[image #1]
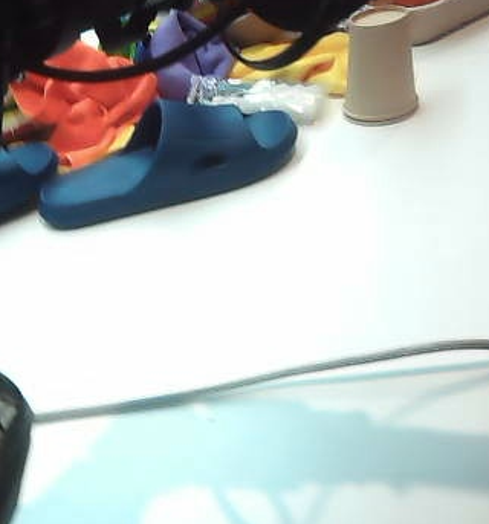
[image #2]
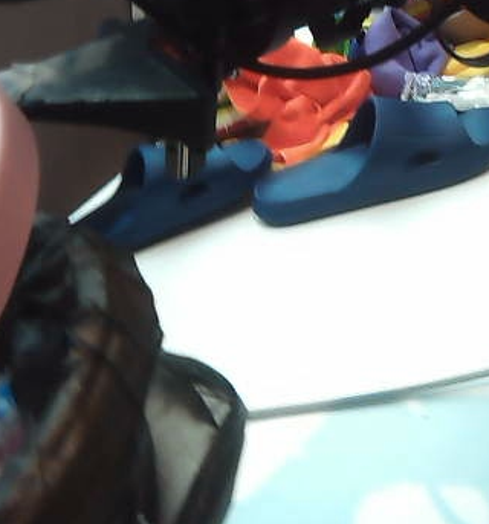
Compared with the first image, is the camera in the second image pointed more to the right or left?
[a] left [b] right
[a] left
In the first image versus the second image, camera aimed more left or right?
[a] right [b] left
[a] right
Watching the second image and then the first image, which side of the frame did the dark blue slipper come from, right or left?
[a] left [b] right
[b] right
